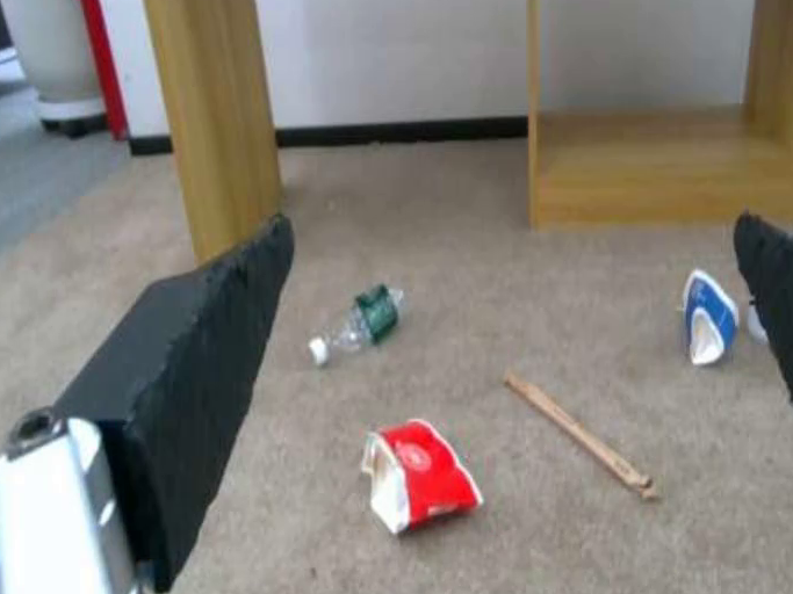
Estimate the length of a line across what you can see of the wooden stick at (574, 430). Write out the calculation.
Physical span ≈ 24.8 cm
Opposite edges: (506, 376), (656, 495)
Span in pixels = sqrt((656 - 506)^2 + (495 - 376)^2) = 191 px
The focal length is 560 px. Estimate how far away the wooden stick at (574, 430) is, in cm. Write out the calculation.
Distance = focal length * physical span / span in pixels = 560 * 24.8 / 191 = 72.7 cm
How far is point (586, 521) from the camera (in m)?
0.645
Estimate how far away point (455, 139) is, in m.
1.658
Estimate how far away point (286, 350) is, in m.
0.927
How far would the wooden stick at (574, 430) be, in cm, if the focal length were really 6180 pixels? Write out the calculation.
Distance = focal length * physical span / span in pixels = 6180 * 24.8 / 191 = 802.4 cm
